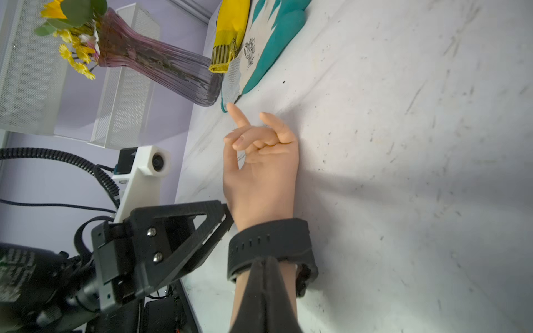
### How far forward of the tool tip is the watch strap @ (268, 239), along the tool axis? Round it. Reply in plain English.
The forward offset of the watch strap @ (268, 239) from the gripper's fingertips along the gripper's axis is 0.04m.

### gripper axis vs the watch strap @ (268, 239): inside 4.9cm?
yes

